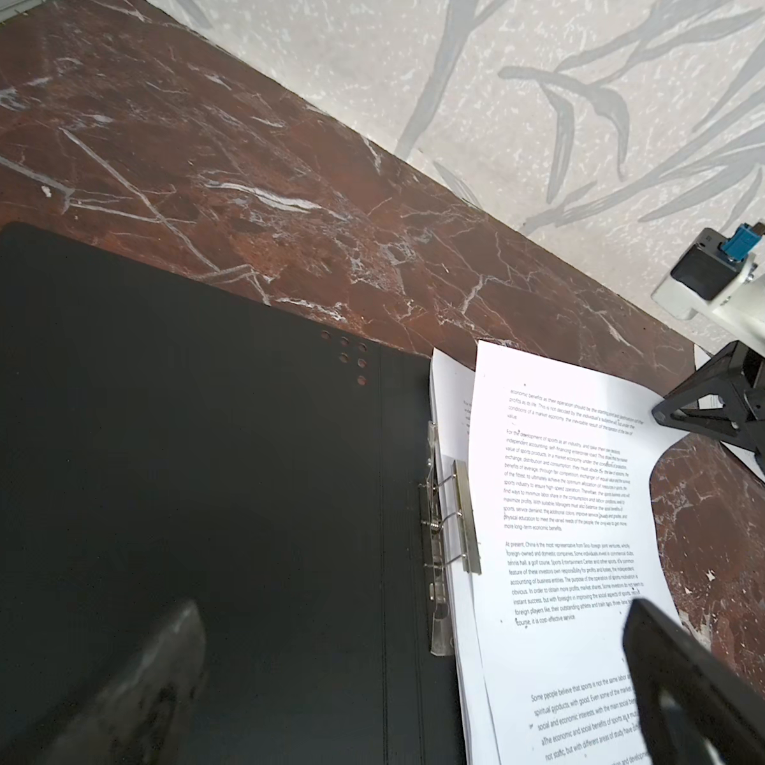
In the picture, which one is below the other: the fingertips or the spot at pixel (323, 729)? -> The spot at pixel (323, 729)
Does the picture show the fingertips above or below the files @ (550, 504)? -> Below
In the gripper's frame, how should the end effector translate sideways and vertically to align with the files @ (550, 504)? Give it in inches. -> Right: 4.5 in, down: 5.8 in
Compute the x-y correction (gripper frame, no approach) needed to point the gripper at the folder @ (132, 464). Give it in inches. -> Left: 5.4 in, down: 1.7 in
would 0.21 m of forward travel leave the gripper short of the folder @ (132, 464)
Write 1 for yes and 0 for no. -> 0
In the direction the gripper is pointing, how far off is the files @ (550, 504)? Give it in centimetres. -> 20.2 cm
